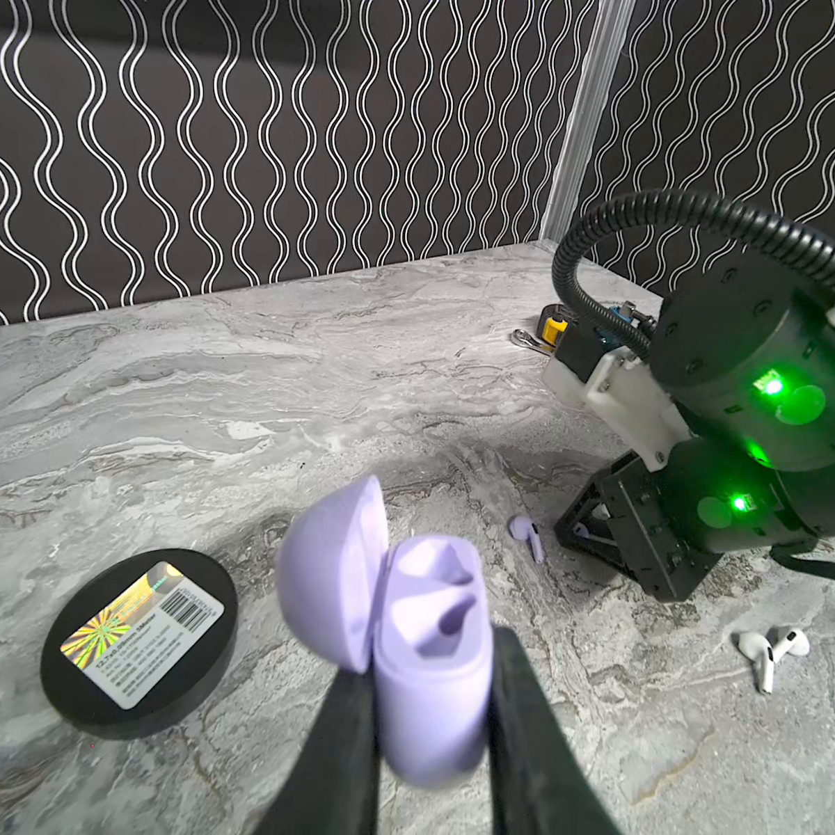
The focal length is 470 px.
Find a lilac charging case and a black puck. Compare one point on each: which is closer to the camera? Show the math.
Lilac charging case: at (392, 607), depth ≈ 7.9 cm
Black puck: at (138, 650), depth ≈ 22.0 cm
Compare the depths: 7.9 < 22.0
Closer: lilac charging case
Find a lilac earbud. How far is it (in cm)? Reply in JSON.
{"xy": [522, 529], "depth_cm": 33.3}
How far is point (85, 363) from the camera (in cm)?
40.2
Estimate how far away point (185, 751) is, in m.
0.21
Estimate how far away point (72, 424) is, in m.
0.35
